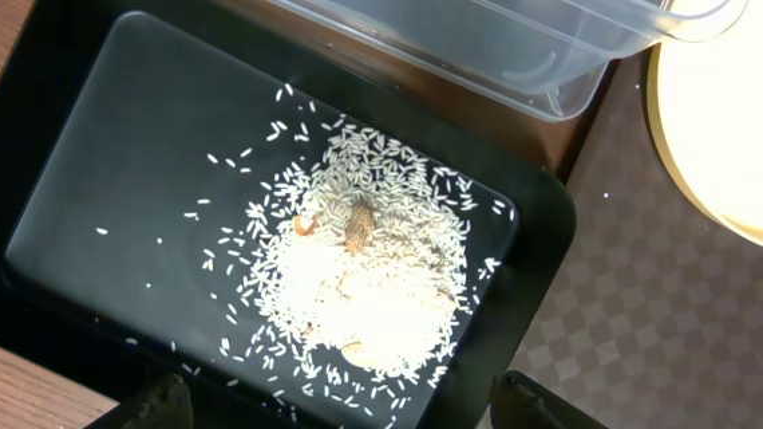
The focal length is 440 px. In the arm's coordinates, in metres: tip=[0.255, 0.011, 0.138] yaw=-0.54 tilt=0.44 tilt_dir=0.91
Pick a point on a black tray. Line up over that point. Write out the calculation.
Black tray: pixel (107, 201)
Where the gripper would land: (320, 298)
Error right in the picture ≈ -0.116 m
Error up in the picture ≈ 0.052 m
Picture right, in the arm's axes = (cos(yaw), sin(yaw)) = (cos(-0.54), sin(-0.54)) = (0.858, -0.514)
Picture up, in the arm's axes = (-sin(yaw), cos(yaw)) = (0.514, 0.858)
Move = error right × picture right + error up × picture up = -0.116 × (0.858, -0.514) + 0.052 × (0.514, 0.858) = (-0.073, 0.104) m
Goal = tip + move = (0.255, 0.011) + (-0.073, 0.104) = (0.182, 0.115) m
Length of the move = √((-0.073)² + 0.104²) = 0.127 m
Lined up before moving (within 0.02 m)? 0.127 ≥ 0.02, so no
